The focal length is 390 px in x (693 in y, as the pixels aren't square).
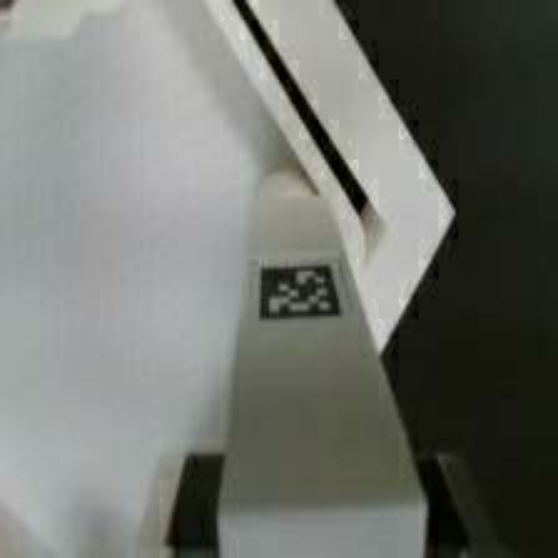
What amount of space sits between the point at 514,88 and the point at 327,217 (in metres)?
0.108

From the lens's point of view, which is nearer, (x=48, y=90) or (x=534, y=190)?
(x=48, y=90)

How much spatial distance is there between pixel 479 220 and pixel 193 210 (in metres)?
0.135

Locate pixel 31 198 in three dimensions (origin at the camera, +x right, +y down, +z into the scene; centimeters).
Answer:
(-11.0, -1.9, 17.2)

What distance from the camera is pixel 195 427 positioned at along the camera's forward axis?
19.7 centimetres

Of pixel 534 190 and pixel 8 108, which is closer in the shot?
pixel 8 108

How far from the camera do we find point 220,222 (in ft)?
0.589

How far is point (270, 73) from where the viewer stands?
14.5cm

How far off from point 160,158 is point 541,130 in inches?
6.85

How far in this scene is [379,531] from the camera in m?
0.060

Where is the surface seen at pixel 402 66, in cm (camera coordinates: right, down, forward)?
(5.2, -5.1, 17.3)

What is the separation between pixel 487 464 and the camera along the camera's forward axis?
0.700ft

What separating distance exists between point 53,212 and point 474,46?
190 millimetres

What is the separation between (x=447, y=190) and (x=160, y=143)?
131 millimetres

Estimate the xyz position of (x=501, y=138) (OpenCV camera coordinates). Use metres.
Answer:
(0.101, -0.035, 0.182)

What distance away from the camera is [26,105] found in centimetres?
16.5

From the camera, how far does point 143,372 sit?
7.48 inches

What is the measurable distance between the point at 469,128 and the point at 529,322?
0.222 feet

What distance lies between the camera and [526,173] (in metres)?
0.186

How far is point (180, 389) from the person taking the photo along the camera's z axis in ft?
0.633

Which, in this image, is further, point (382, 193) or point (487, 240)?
point (487, 240)
